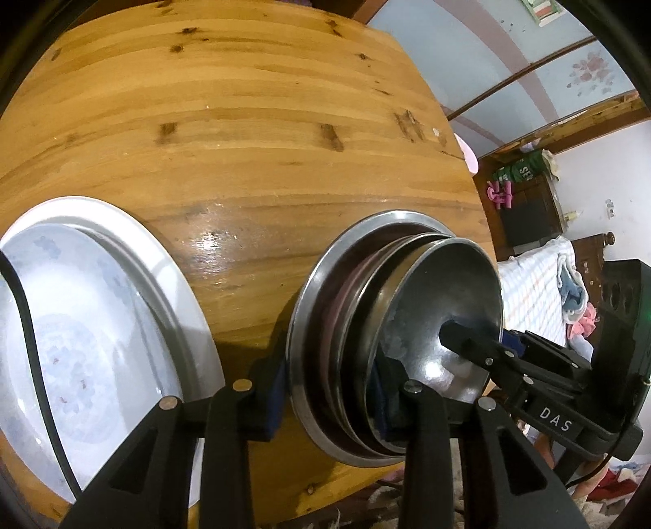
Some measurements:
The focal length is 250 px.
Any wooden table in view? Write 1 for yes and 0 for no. 1
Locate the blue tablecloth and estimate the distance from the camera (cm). I can't answer that: there isn't a blue tablecloth in the photo.
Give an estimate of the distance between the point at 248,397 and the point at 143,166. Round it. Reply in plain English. Straight-line distance, the point at 248,397 to the point at 143,166: 16 cm.
